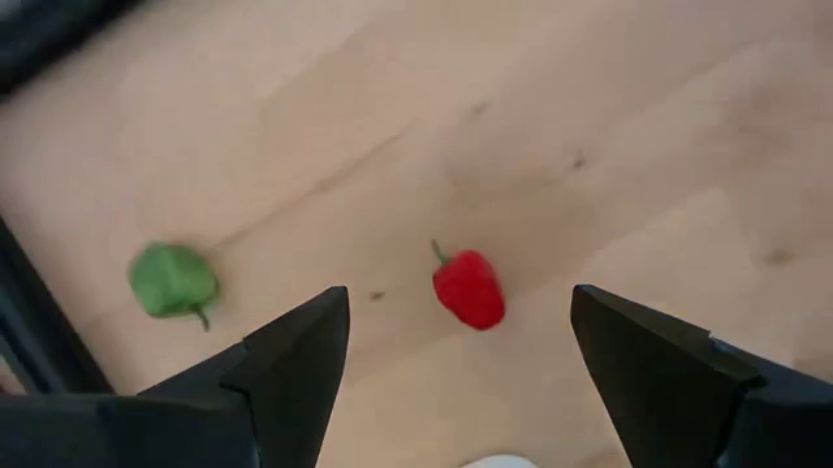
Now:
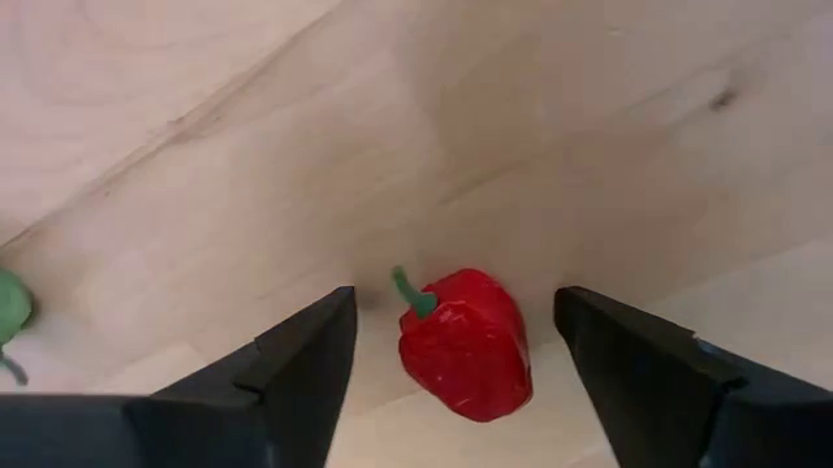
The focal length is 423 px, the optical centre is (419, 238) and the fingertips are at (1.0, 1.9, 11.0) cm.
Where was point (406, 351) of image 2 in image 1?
[437, 282]
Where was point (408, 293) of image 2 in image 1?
[440, 256]
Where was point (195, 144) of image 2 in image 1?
[327, 192]
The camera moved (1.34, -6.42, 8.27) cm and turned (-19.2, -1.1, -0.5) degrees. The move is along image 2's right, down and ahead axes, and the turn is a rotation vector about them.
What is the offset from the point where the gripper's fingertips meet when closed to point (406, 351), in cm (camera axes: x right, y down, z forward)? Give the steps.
In image 1: (437, 282)
Lens distortion: small
Corrected for the turn = (437, 282) rotated by (19.2, 1.1, 0.5) degrees = (446, 138)
Shift in y = 138 - 351 = -213 px
Pixels from centre = 138 - 238 = -100 px
Depth = (focal length * move down - pixels from centre * move ahead) / shift = (423 * (-6.42) - (-100) * 8.27) / (-213) = (-2715.66 - (-827)) / (-213) = -1888.66 / (-213) = 8.9 cm
Right of the camera = (x - centre x) * depth / focal length = (406 - 419) * 8.9 / 423 = -0.3 cm
Down from the camera = (y - centre y) * depth / focal length = (351 - 238) * 8.9 / 423 = 2.4 cm
Offset = (right, down, depth) - fingertips = (-0.3, 2.4, 8.9) - (1.0, 1.9, 11.0) = (-1.3, 0.5, -2.1) cm
Between the fingers? yes
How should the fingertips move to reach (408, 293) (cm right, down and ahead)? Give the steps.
In image 1: (440, 256)
Lens distortion: small
Corrected for the turn = (440, 256) rotated by (19.2, 1.1, 0.5) degrees = (450, 111)
Shift in y = 111 - 293 = -182 px
Pixels from centre = 111 - 238 = -127 px
Depth = (focal length * move down - pixels from centre * move ahead) / shift = (423 * (-6.42) - (-127) * 8.27) / (-182) = (-2715.66 - (-1050.29)) / (-182) = -1665.37 / (-182) = 9.2 cm
Right of the camera = (x - centre x) * depth / focal length = (408 - 419) * 9.2 / 423 = -0.2 cm
Down from the camera = (y - centre y) * depth / focal length = (293 - 238) * 9.2 / 423 = 1.2 cm
Offset = (right, down, depth) - fingertips = (-0.2, 1.2, 9.2) - (1.0, 1.9, 11.0) = (-1.2, -0.7, -1.8) cm
Between the fingers? maybe
